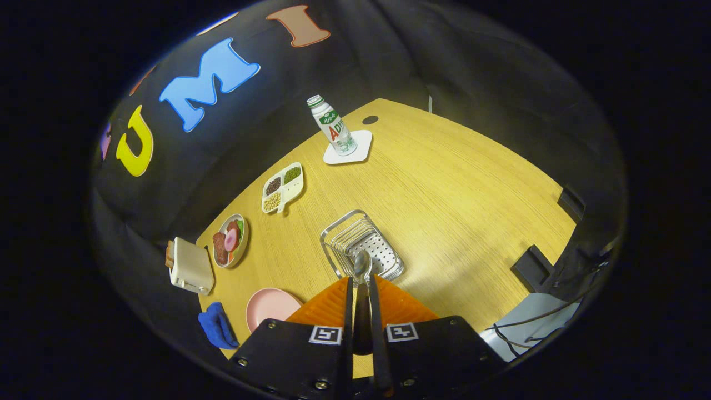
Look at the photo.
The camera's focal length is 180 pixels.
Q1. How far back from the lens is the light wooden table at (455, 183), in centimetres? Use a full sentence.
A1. Along the camera's viewing axis, the light wooden table at (455, 183) is 30.1 centimetres out.

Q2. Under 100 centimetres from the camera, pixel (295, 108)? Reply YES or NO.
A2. YES

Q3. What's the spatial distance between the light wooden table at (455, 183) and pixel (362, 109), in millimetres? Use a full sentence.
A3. The actual distance between the light wooden table at (455, 183) and pixel (362, 109) is close to 557 millimetres.

